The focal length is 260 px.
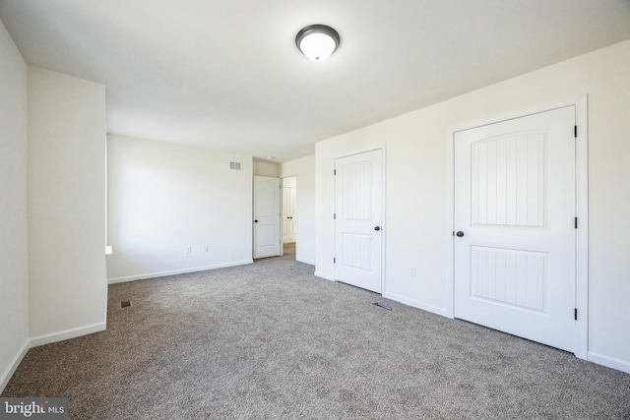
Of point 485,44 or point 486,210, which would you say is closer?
point 485,44

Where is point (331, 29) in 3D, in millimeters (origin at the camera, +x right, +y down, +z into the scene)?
(111, -1235, 1748)

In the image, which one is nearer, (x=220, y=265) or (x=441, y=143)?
(x=441, y=143)

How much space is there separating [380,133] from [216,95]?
218 cm

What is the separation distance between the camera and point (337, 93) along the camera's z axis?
2734 millimetres

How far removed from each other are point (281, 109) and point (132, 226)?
10.9 ft

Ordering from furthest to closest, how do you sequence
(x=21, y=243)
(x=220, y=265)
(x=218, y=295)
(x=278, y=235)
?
(x=278, y=235), (x=220, y=265), (x=218, y=295), (x=21, y=243)

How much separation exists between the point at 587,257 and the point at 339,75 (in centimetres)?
255

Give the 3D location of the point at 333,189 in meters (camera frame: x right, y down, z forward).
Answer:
(0.31, -0.35, 4.38)

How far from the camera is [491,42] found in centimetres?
189

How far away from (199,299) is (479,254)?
11.4 ft

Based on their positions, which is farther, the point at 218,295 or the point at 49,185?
the point at 218,295

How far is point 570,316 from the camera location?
7.04 feet

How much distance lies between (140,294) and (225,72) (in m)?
3.28

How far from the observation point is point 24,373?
6.19 ft

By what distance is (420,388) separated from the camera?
1.75 metres

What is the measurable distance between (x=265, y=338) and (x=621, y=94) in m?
3.48

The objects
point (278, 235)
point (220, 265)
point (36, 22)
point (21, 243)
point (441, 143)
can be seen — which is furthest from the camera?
point (278, 235)

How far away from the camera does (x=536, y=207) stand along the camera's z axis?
2.30 metres

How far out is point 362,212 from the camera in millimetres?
3887

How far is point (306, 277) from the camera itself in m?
4.55

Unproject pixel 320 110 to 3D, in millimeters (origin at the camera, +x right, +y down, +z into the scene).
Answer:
(67, -1235, 3186)

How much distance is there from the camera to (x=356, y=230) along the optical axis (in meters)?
3.98
